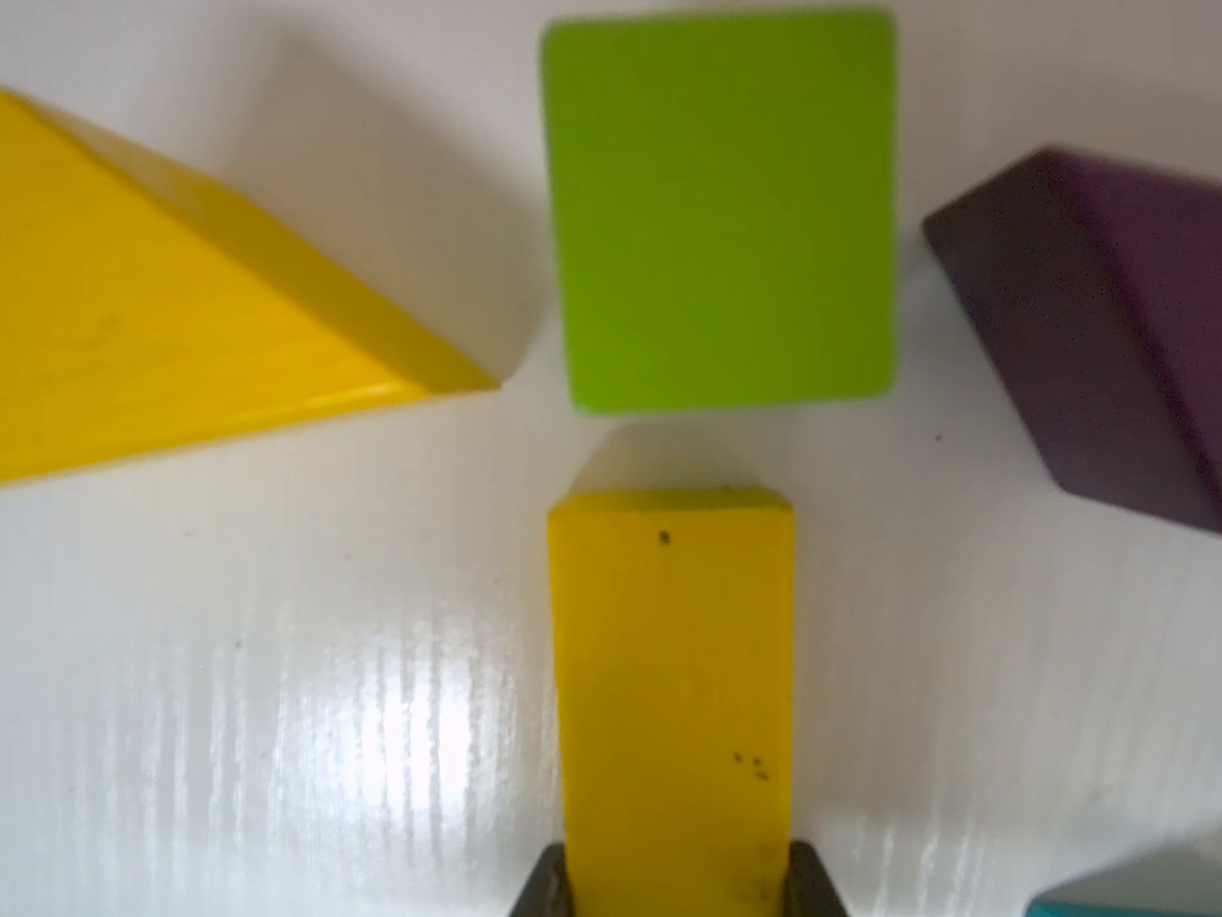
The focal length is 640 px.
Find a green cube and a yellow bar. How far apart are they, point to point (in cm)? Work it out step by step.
Green cube: pixel (716, 123), depth ≈ 5.7 cm
Yellow bar: pixel (672, 568), depth ≈ 7.6 cm
Gap across the image ≈ 3.8 cm
Depth gap = 7.6 − 5.7 = 1.9 cm
Distance = √(gap across the image² + depth gap²) = √(3.8² + 1.9²) = 4.2 cm
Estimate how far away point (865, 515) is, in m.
0.10
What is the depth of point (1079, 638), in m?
0.10
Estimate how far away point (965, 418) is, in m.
0.09
